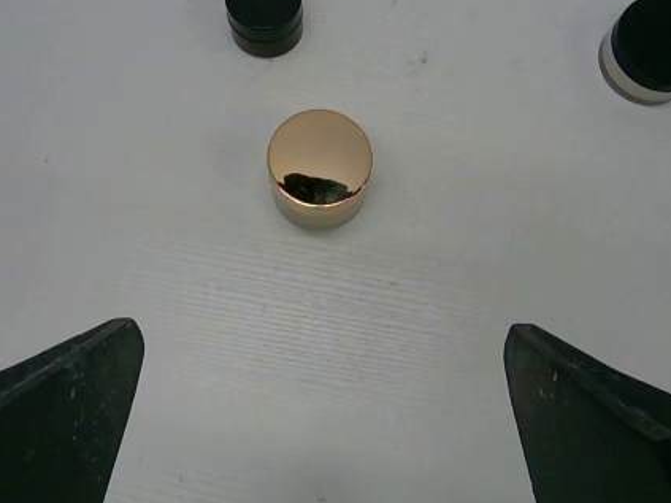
**Tell me how far into the scene the point at (276,303) sits, measured from the camera. Measure in m.**
around 0.35m

**i need the depth for the point at (105,340)
Measure in m.**
around 0.13m

**closest to cam between the point at (357,130) and the point at (107,23)?**
the point at (357,130)

**Quick one: depth of the point at (24,51)? Measure in m.**
around 0.38m

**What distance is the point at (391,75) from the camera at? Measure in m.**
around 0.38m

**Can you measure the point at (24,51) to the point at (107,23)? Measure in m.**
around 0.05m

